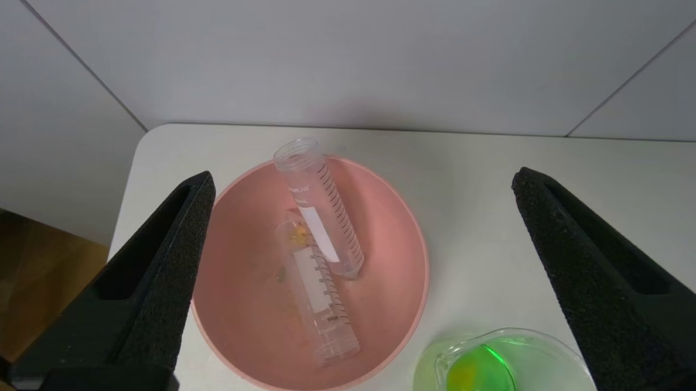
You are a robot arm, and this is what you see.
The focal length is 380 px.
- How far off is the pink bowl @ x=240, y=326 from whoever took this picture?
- Around 25.7 centimeters.
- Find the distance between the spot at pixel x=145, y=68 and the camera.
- Depth: 27.8 centimeters.
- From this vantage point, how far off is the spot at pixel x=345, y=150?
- 35.0 centimeters or so.
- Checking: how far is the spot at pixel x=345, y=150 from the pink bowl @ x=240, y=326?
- It comes to 17.6 centimeters.
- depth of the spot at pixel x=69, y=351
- Maybe 6.1 centimeters.
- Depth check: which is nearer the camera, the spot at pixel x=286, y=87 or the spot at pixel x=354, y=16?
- It looks like the spot at pixel x=354, y=16 is nearer.
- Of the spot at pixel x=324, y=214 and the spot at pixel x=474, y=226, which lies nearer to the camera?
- The spot at pixel x=324, y=214 sits closer.
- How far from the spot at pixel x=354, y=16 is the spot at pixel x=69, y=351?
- Approximately 22.1 centimeters.
